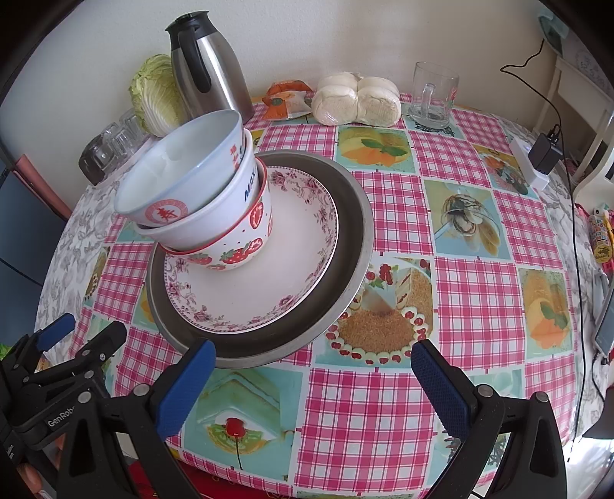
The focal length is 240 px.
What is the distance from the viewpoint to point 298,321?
0.529 feet

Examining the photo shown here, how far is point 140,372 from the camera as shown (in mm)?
212

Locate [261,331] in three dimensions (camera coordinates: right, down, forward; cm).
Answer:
(-3.6, 4.3, 16.3)

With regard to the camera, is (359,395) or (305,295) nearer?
(305,295)

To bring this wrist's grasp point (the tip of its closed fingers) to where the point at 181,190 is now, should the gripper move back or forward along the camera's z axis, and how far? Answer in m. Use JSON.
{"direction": "back", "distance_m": 0.019}

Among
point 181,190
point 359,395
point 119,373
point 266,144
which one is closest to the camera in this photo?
point 181,190

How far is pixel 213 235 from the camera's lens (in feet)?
0.50

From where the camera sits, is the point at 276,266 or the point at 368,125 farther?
the point at 368,125

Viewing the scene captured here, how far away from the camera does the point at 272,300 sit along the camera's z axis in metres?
0.20

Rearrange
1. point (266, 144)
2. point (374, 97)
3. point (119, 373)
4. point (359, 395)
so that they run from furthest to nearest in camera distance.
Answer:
1. point (266, 144)
2. point (374, 97)
3. point (119, 373)
4. point (359, 395)

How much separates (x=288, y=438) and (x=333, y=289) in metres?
0.14

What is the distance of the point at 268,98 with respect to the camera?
36.0cm

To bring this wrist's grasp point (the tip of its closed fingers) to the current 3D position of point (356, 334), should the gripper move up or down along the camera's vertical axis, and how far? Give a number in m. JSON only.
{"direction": "down", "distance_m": 0.023}

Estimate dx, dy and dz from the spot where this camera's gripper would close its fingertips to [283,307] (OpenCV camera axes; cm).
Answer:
(-2.2, -0.8, 5.0)

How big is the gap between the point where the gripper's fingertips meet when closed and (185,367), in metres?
0.07

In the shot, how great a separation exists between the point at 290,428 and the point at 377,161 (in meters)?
0.34

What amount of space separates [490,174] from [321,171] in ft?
0.94

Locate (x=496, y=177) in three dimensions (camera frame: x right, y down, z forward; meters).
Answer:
(0.298, -0.151, 0.270)

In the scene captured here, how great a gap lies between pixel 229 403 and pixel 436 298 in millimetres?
234

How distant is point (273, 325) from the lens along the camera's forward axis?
0.16 metres

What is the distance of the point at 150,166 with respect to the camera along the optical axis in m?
0.16

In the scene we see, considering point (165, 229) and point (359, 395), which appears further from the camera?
point (359, 395)

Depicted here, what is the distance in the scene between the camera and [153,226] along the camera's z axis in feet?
0.42

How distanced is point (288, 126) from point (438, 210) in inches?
11.19

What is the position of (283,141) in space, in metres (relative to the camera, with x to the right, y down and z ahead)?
(-0.046, -0.209, 0.340)

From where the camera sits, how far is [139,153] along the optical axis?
0.42m

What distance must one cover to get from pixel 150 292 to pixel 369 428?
0.816 ft
